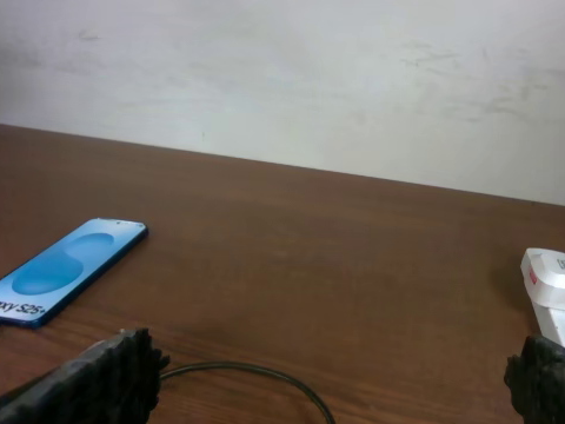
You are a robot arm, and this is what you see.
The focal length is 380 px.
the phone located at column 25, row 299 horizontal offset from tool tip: 27.0 centimeters to the left
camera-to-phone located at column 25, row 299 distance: 32.4 centimeters
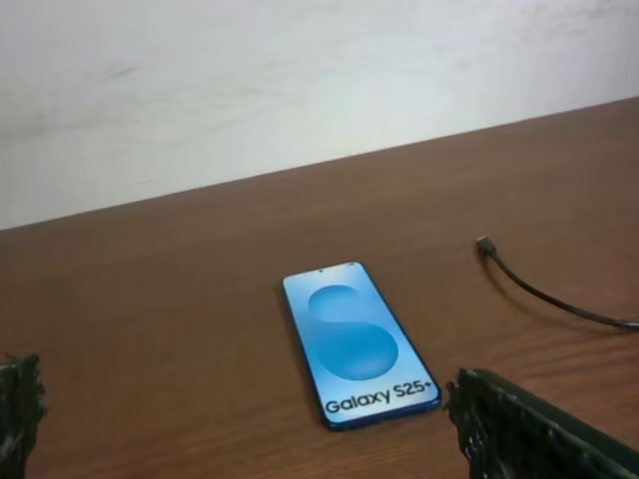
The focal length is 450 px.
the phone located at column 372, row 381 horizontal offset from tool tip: 7.8 centimeters to the right
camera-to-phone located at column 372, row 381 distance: 29.5 centimeters
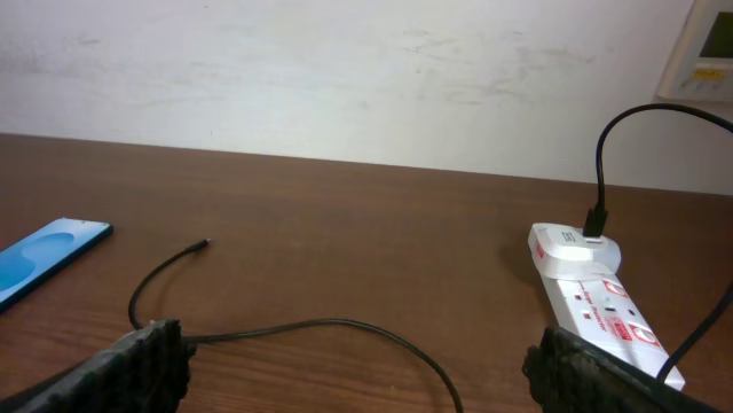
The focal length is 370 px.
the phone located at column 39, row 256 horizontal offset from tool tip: 33.2 centimeters to the left
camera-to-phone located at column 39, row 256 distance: 37.6 centimeters
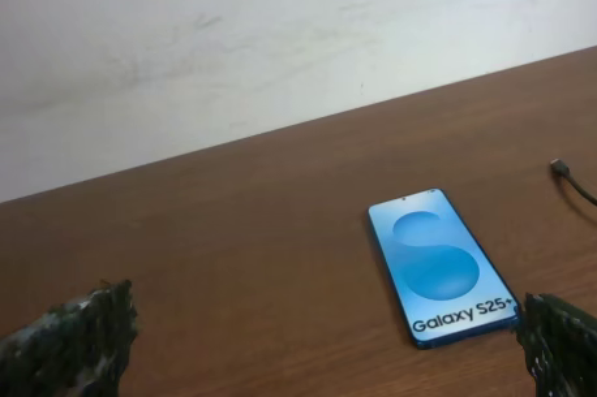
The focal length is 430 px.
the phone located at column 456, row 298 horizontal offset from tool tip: 8.5 centimeters to the right
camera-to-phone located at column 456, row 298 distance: 29.4 centimeters
